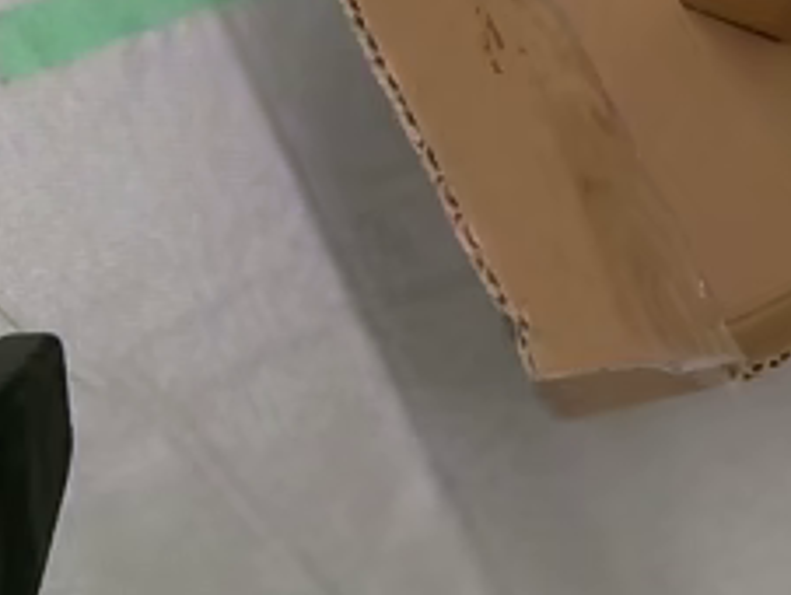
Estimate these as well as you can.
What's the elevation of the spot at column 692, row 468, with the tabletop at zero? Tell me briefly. Its height is 0.000 m.
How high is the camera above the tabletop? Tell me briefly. It's 0.353 m up.
